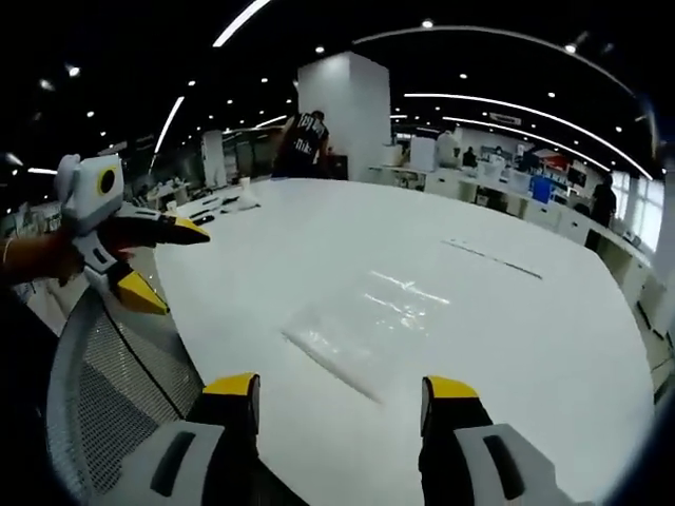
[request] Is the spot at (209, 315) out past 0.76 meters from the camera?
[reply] No.
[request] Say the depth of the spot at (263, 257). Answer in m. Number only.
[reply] 0.48
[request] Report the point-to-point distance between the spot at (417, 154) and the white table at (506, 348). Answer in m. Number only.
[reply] 2.33
